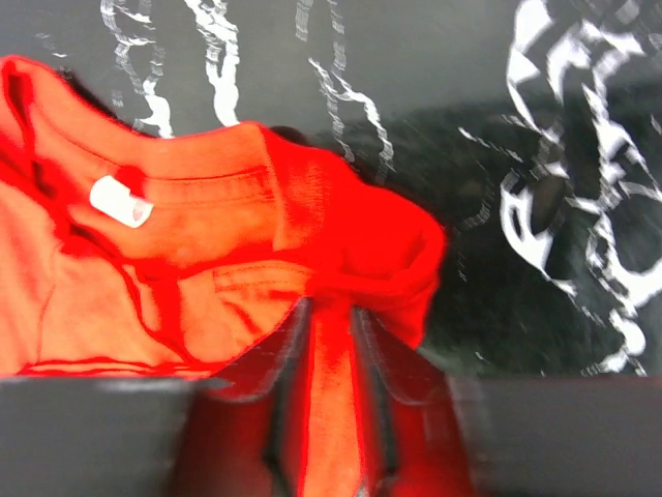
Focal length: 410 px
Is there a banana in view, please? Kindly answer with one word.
No
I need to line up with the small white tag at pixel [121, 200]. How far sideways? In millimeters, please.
Around 86 millimeters to the left.
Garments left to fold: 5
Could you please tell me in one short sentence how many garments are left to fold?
There are 5 garments left to fold.
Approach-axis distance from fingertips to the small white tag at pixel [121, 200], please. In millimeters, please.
About 43 millimeters along the axis.
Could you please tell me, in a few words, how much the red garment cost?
Can't tell from the photo.
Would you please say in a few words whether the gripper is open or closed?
It looks partly open.
